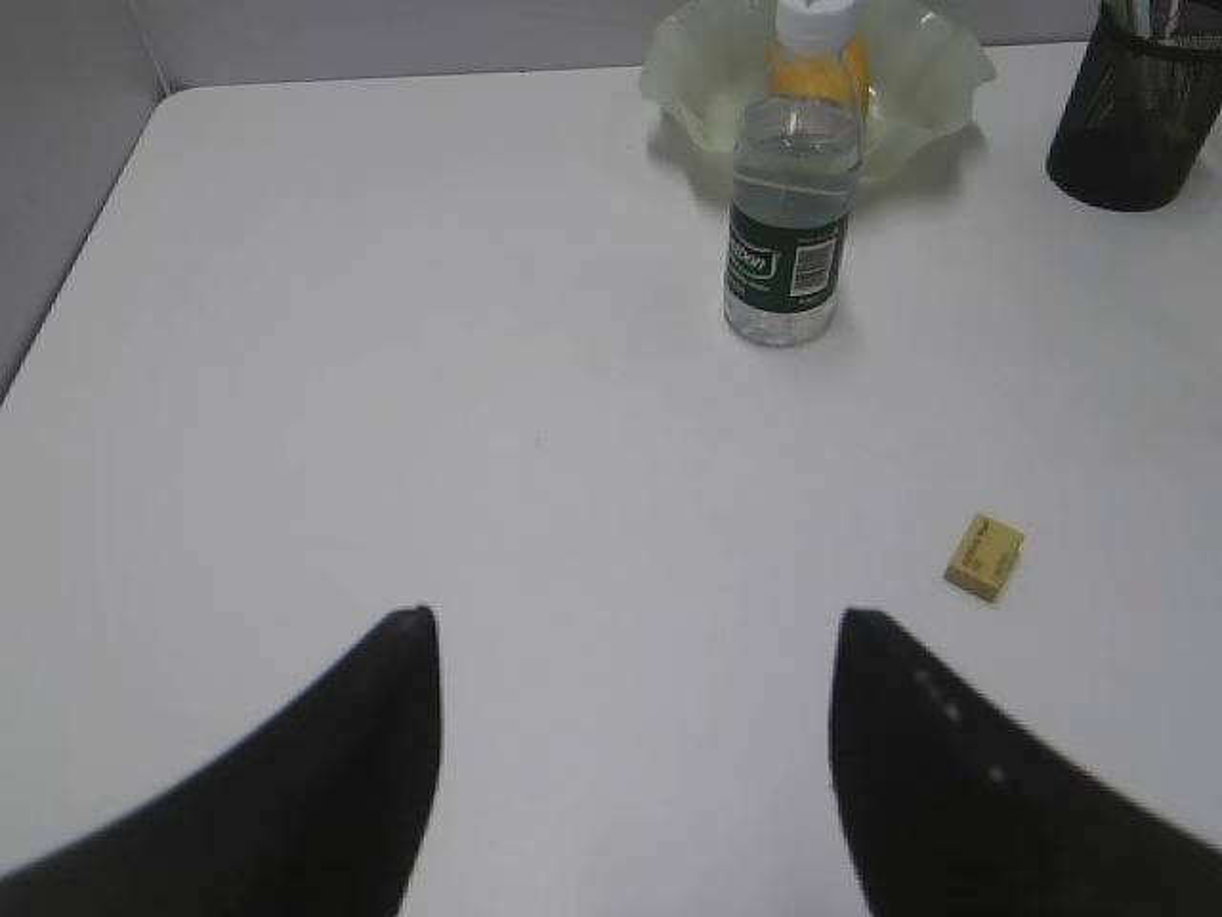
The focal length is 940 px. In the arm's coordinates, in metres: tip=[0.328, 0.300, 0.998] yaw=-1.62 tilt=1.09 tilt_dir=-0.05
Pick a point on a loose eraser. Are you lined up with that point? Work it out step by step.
Loose eraser: pixel (984, 554)
Spot straight below the gripper: below the picture
Offset right in the picture ≈ 0.151 m
Offset up in the picture ≈ 0.167 m
Picture right, in the arm's axes = (cos(yaw), sin(yaw)) = (cos(-1.62), sin(-1.62)) = (-0.049, -0.999)
Picture up, in the arm's axes = (-sin(yaw), cos(yaw)) = (0.999, -0.049)
Move = offset right · picture right + offset up · picture up = 0.151 · (-0.049, -0.999) + 0.167 · (0.999, -0.049) = (0.159, -0.159) m
New position = tip + move = (0.328, 0.300) + (0.159, -0.159) = (0.487, 0.141) m
Distance to move = √(0.159² + (-0.159)²) = 0.225 m
Lined up (within 0.02 m)? 0.225 ≥ 0.02, so no
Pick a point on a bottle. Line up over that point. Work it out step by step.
Bottle: pixel (787, 237)
Spot straight below the gripper: below the picture
Offset right in the picture ≈ 0.078 m
Offset up in the picture ≈ 0.304 m
Picture right, in the arm's axes = (cos(yaw), sin(yaw)) = (cos(-1.62), sin(-1.62)) = (-0.049, -0.999)
Picture up, in the arm's axes = (-sin(yaw), cos(yaw)) = (0.999, -0.049)
Move = offset right · picture right + offset up · picture up = 0.078 · (-0.049, -0.999) + 0.304 · (0.999, -0.049) = (0.300, -0.093) m
New position = tip + move = (0.328, 0.300) + (0.300, -0.093) = (0.628, 0.207) m
Distance to move = √(0.300² + (-0.093)²) = 0.314 m
Lined up to begin with (within 0.02 m)? 0.314 ≥ 0.02, so no
